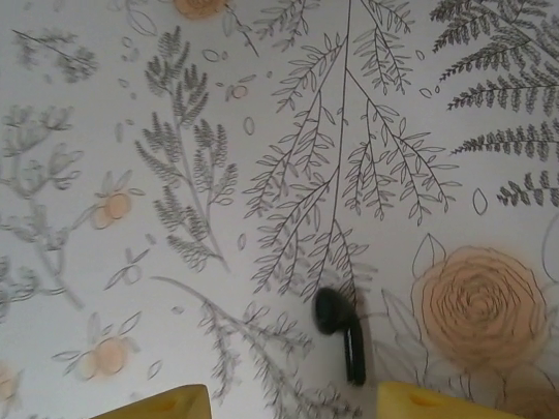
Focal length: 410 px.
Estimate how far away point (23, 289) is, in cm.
15.9
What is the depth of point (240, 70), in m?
0.167
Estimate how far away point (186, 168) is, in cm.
16.1
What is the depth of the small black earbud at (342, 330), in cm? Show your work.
Physical size ≈ 2.9 cm
Edges: (319, 289), (365, 369)
Size in pixels = √((365 - 319)² + (369 - 289)²) = 92 px
Depth = focal length · physical size / size in pixels = 410 · 2.9 / 92 = 12.9 cm
